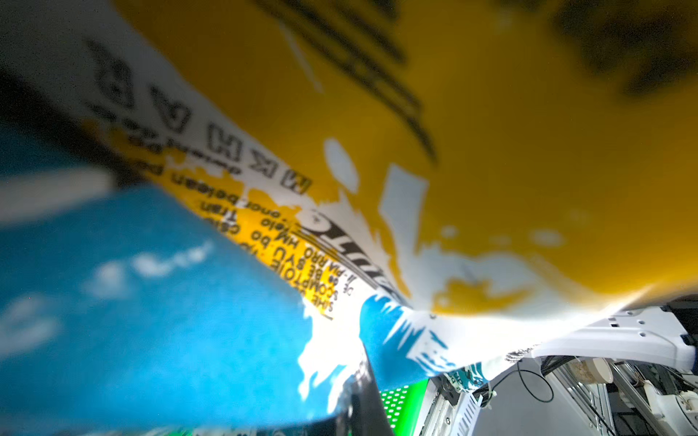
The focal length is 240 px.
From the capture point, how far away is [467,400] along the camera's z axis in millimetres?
483

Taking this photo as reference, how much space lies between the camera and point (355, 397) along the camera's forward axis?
0.224 ft

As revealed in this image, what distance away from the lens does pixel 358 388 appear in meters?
0.071

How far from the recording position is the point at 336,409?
0.211 ft

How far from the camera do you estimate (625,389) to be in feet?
2.898

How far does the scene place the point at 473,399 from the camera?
0.493 metres

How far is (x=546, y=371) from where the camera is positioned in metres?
0.671

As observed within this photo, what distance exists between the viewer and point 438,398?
0.449 m
